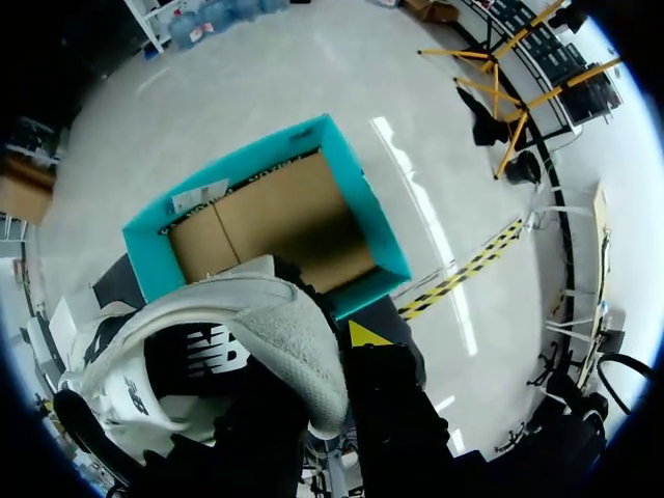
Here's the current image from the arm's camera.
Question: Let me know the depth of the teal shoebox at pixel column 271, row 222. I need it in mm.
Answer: roughly 427mm

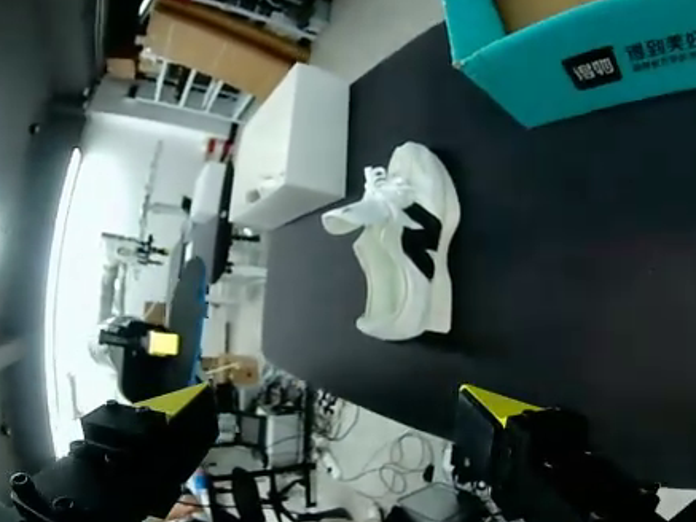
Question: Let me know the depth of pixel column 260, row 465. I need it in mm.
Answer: roughly 1864mm

